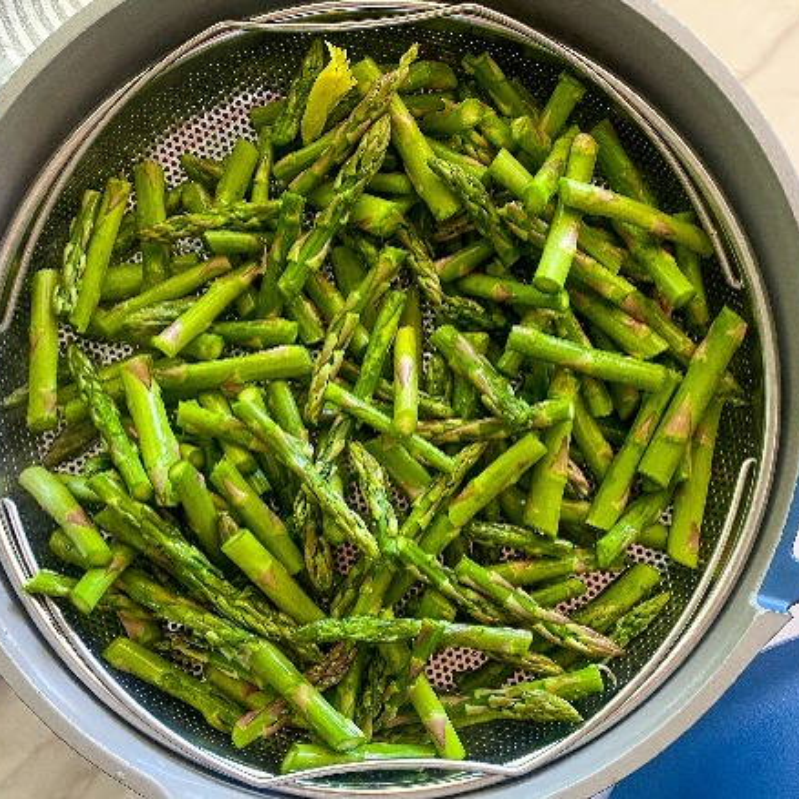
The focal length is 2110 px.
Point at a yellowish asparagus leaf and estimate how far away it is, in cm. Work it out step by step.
Pixel: (325, 93)
Endpoints: (305, 143), (343, 50)
Size in the image = √((343 - 305)² + (143 - 50)²) = 100 px
True size ≈ 3.0 cm
Distance = focal length × true size / size in the image = 2110 × 3.0 / 100 = 63.3 cm
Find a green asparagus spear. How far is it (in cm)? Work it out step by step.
Pixel: (413, 630)
Endpoints: (300, 628), (529, 639)
Size in the image = √((529 - 300)² + (639 - 628)²) = 229 px
True size ≈ 6.8 cm
Distance = focal length × true size / size in the image = 2110 × 6.8 / 229 = 62.7 cm
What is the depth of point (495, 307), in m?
0.649
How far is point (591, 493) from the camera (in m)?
0.649
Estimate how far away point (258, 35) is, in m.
0.641
